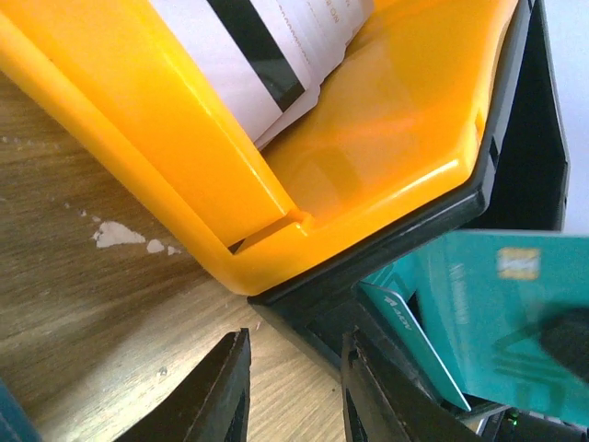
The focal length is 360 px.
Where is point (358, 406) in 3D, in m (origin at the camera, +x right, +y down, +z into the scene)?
(0.015, 0.042, 0.084)

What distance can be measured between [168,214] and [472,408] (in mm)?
139

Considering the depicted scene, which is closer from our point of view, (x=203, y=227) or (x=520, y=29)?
(x=203, y=227)

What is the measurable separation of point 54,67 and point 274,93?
0.072 m

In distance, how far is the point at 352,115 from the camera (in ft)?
0.379

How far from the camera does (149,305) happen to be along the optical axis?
0.109 meters

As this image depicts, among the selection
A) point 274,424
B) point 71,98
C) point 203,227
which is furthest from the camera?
point 274,424

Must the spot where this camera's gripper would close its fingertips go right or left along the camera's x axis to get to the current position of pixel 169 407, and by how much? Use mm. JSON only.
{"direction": "left", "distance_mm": 21}

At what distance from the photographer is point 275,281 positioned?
9.4 centimetres

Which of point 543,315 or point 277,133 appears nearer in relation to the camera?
point 543,315

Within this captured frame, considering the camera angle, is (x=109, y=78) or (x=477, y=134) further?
(x=477, y=134)

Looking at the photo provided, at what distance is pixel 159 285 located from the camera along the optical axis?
0.111 metres

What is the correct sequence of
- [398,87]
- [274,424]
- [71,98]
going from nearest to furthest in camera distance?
[71,98]
[398,87]
[274,424]

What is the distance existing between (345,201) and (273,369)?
0.087 meters

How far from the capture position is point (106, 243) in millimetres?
100

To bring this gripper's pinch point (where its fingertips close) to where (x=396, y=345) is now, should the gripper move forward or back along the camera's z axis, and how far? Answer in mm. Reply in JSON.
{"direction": "forward", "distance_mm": 27}

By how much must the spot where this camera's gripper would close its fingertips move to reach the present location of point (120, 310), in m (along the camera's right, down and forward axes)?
(-0.050, -0.010, 0.007)

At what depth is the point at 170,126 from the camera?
0.237ft

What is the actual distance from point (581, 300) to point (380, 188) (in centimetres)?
6.0

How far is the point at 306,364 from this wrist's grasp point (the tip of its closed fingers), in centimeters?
6.9

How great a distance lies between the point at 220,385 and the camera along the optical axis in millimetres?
70

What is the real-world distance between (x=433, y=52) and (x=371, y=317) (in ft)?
0.290

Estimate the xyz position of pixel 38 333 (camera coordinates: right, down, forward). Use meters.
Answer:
(-0.063, 0.027, 0.088)

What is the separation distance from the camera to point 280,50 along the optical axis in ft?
0.405

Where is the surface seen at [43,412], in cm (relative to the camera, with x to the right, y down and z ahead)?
(-6.2, 4.6, 8.9)

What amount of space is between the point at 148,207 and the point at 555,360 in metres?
0.115

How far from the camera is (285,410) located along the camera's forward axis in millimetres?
149
